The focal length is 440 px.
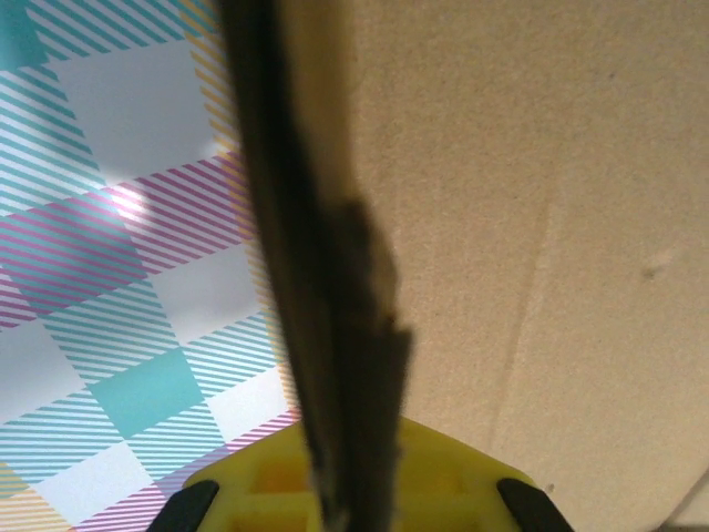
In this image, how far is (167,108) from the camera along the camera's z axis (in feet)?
1.062

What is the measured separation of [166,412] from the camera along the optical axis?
0.463 m

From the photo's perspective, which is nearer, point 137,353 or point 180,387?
point 137,353

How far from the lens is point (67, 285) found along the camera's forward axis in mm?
347

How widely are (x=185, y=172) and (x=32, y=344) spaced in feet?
0.623

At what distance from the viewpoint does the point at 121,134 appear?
316 millimetres

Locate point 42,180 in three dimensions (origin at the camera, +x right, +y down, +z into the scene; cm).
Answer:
(-21.7, -6.2, 30.4)

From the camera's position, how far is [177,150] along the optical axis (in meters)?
0.342

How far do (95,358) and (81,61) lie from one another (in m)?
0.248

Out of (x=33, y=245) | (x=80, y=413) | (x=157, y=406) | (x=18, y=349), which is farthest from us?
(x=157, y=406)

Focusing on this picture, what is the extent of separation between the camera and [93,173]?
0.319 meters

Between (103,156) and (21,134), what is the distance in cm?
4.9

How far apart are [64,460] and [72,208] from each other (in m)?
0.266

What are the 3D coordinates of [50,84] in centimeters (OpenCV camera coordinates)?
(-19.5, -11.9, 28.2)

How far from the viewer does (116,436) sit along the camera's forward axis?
443mm

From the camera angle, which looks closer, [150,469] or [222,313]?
[222,313]

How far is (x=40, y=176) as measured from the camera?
0.303m

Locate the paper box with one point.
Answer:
(533,200)
